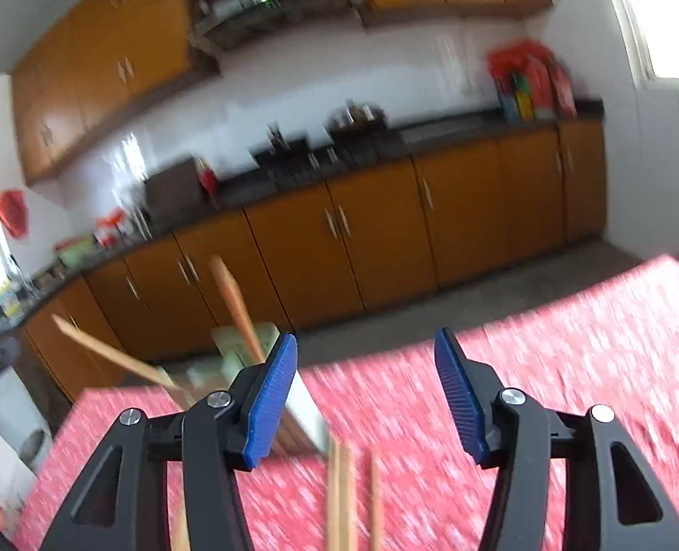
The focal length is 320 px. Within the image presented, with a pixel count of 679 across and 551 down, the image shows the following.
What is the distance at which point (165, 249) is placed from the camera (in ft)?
4.503

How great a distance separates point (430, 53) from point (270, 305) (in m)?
1.681

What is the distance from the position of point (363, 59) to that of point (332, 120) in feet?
1.720

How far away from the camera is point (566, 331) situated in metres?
0.349

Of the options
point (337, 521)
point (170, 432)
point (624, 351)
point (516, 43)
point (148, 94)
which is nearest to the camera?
point (170, 432)

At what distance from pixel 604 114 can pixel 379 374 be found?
181.0 cm

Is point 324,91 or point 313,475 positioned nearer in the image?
point 313,475

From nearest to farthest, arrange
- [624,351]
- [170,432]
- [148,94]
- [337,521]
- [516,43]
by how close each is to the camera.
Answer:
[170,432]
[337,521]
[624,351]
[148,94]
[516,43]

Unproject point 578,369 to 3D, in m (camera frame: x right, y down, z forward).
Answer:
(0.282, 0.119, 0.289)

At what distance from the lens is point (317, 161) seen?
1427 millimetres

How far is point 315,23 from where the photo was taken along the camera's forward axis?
140.2 centimetres

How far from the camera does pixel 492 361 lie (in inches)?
14.21

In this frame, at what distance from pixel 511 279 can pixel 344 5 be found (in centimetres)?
171.8

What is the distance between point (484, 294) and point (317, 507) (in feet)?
4.714

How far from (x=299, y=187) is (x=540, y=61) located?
1.454m

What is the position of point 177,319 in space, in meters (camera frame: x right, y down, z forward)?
(-0.873, 0.244, 1.549)

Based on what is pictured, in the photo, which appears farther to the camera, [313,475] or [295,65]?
[295,65]

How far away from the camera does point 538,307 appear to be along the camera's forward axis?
4.071 feet

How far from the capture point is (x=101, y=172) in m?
1.727

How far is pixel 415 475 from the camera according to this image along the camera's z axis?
0.863ft

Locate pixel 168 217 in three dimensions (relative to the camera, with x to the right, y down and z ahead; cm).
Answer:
(-100.2, -32.0, 164.2)

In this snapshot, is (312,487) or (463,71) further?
(463,71)

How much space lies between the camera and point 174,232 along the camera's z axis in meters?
1.339
